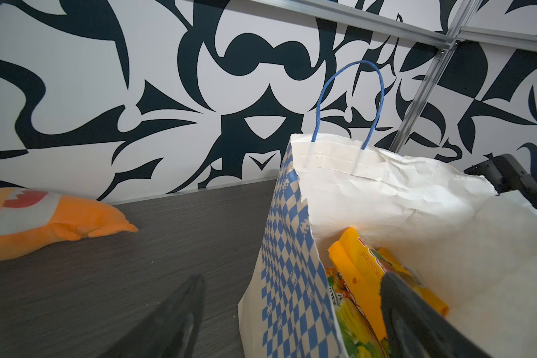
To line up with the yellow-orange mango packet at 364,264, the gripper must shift right.
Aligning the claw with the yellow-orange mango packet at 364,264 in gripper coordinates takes 10.8cm to the right and 15.5cm down.
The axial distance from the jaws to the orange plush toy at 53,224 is 19.2cm.
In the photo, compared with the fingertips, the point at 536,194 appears higher.
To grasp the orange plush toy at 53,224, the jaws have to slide left.
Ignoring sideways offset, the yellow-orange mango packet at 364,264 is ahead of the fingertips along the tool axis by 14.0cm.
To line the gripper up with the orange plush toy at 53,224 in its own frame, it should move 37.4cm to the left and 12.5cm down.
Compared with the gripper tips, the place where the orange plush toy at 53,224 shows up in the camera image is higher.
